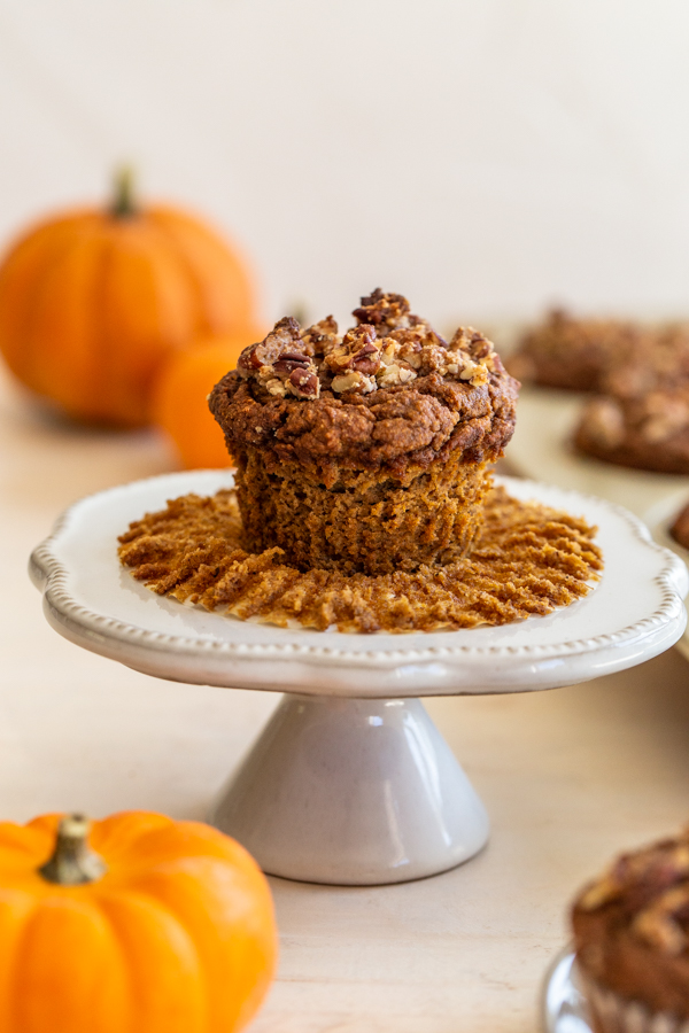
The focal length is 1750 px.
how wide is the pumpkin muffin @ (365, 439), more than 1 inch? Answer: Yes.
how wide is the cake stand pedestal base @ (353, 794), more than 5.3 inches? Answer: No.
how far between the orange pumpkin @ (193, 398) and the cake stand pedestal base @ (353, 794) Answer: Approx. 11.8 inches.
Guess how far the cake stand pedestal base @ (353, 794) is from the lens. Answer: Approx. 16.6 inches.
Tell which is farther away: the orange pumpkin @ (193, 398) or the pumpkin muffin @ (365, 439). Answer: The orange pumpkin.
